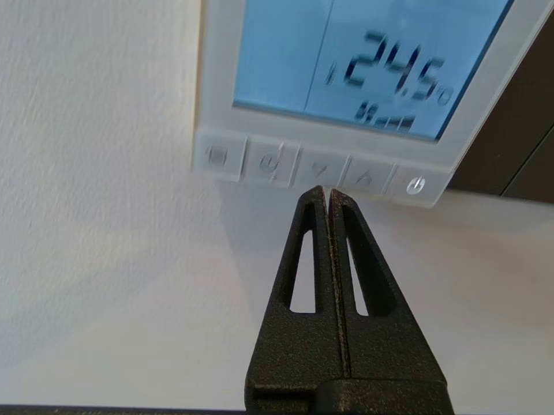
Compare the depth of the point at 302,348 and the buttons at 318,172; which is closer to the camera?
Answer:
the point at 302,348
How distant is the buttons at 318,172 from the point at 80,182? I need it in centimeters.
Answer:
8.5 centimeters
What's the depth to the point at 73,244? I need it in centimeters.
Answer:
15.5 centimeters
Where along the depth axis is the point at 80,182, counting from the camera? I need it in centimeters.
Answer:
13.6 centimeters
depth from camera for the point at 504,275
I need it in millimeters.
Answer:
181 millimeters
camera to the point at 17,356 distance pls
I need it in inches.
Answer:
8.0 inches
